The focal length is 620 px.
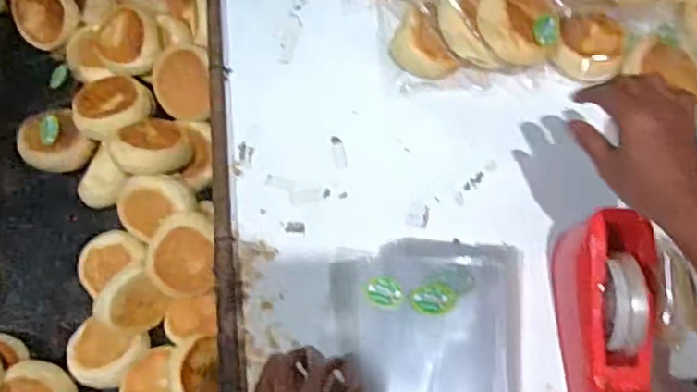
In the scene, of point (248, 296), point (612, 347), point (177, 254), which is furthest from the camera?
point (177, 254)

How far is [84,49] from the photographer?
0.942 meters

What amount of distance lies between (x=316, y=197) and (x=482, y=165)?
18.9cm

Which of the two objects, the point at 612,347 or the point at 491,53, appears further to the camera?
the point at 491,53

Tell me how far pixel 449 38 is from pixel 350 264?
0.276 metres

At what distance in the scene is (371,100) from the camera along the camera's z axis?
72.6 centimetres

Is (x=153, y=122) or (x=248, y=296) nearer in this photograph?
(x=248, y=296)

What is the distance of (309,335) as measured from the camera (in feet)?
2.114

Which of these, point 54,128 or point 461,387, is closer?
point 461,387

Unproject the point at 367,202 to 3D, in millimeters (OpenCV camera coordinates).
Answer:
(22, 8, 686)

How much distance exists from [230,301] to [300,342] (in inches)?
3.40

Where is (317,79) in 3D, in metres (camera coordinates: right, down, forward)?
(-0.036, -0.139, 0.747)

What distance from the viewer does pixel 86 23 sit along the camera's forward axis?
95.8 cm

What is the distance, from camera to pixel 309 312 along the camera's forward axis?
2.144ft

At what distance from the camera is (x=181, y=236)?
759mm

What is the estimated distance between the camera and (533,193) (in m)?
0.667

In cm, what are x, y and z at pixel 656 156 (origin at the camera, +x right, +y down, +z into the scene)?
(24.6, -3.2, 47.4)

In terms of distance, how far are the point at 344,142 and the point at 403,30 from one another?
0.494 feet

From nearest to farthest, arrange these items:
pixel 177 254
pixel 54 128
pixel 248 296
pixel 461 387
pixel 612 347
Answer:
pixel 612 347, pixel 461 387, pixel 248 296, pixel 177 254, pixel 54 128

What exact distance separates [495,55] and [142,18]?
20.11 inches

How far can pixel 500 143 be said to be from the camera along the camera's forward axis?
2.266 ft

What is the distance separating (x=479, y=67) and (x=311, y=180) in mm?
234

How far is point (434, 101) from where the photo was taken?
2.352 ft
